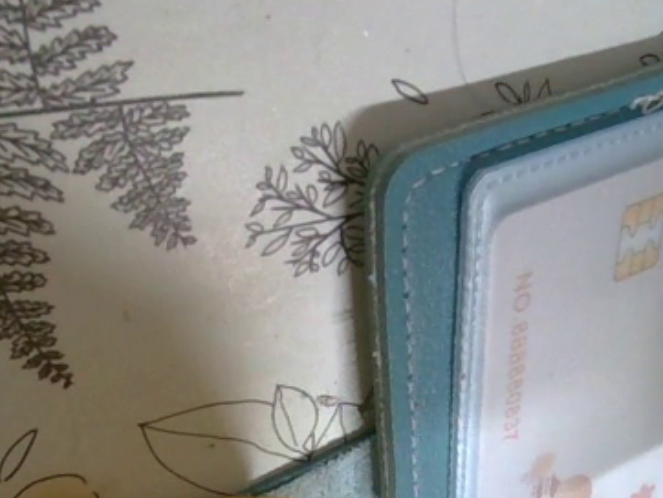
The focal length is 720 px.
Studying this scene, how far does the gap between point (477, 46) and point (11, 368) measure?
0.063 meters

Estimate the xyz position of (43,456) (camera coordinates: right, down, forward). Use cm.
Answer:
(-3.1, 2.3, 7.3)

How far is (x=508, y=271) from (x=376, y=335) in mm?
18

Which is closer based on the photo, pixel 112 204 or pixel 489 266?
pixel 112 204

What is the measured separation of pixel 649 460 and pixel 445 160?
7.9 cm

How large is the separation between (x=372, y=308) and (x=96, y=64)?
1.75 inches

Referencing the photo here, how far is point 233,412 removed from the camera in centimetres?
8.5

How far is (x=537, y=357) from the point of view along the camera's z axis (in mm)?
100

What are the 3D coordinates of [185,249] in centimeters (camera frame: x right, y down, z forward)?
(-1.5, 0.0, 7.4)

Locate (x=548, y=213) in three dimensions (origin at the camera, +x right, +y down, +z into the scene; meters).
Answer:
(0.026, -0.004, 0.091)

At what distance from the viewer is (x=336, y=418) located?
9.5cm

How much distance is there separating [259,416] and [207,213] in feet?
0.093

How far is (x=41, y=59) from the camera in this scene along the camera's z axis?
2.35 inches

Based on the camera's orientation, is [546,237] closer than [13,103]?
No

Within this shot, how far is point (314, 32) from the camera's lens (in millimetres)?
73

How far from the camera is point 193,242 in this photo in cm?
7.4

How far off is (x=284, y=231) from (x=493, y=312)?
0.097ft

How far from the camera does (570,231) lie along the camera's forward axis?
0.094 meters

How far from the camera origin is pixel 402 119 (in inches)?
3.28

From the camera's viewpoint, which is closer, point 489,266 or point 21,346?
point 21,346

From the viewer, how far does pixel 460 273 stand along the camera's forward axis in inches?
3.44
